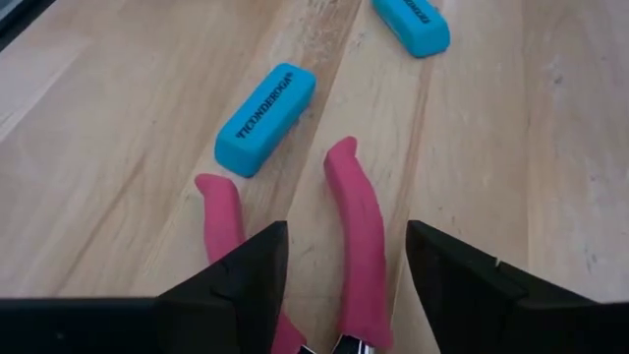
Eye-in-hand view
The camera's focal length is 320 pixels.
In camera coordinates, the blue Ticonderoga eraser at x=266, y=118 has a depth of 0.128 m.
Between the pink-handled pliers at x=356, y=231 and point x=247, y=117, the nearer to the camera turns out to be the pink-handled pliers at x=356, y=231.
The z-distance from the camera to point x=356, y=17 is 0.175 m.
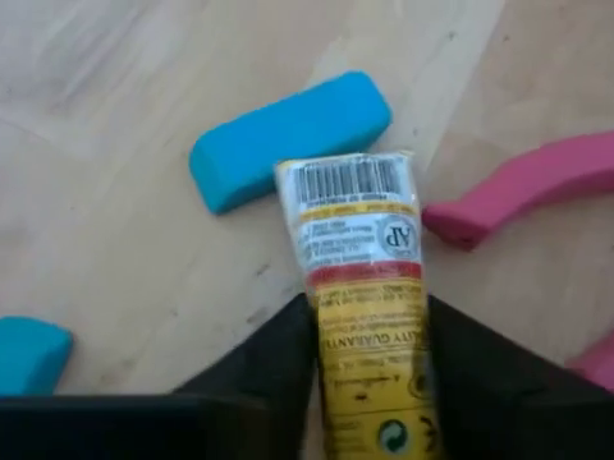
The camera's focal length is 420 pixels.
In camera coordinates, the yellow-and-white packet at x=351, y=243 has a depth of 0.083 m.
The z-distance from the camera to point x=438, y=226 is 0.098 m.
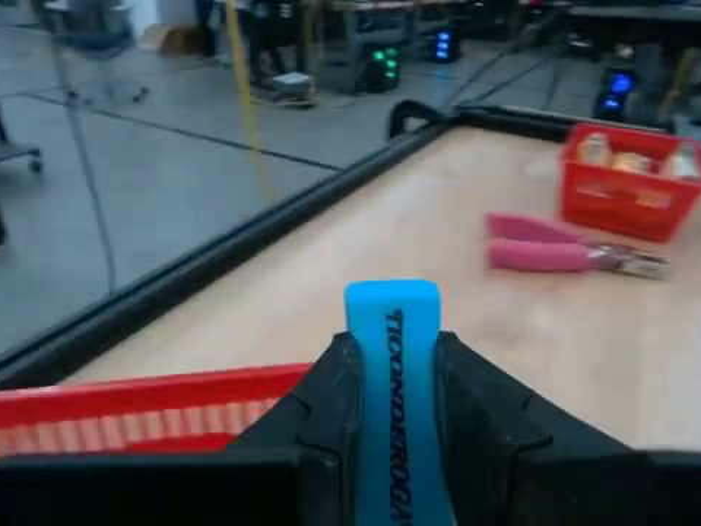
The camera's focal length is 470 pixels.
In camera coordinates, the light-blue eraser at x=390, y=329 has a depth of 0.096 m.
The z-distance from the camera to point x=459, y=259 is 0.353 m.
